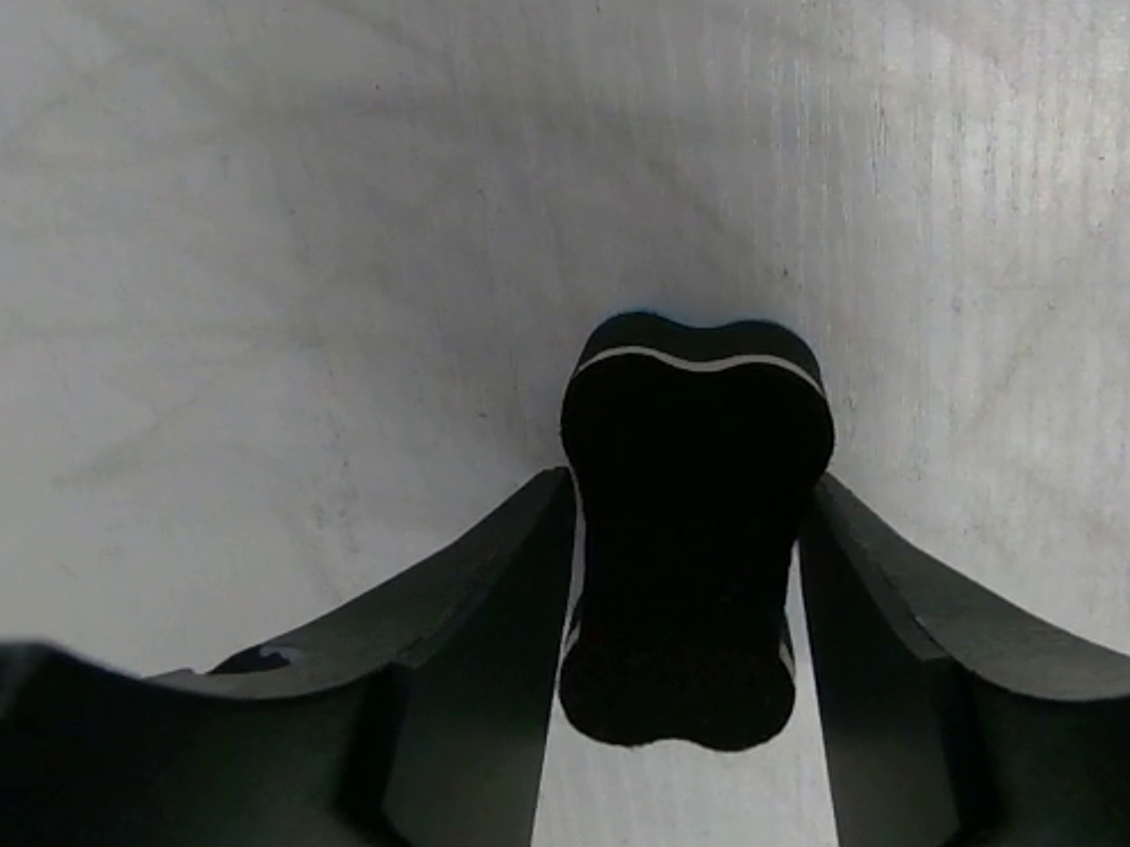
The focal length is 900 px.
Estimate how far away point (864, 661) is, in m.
0.09
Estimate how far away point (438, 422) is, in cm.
15.1
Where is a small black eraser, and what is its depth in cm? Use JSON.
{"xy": [693, 531], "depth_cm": 13.4}
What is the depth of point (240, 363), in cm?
14.9
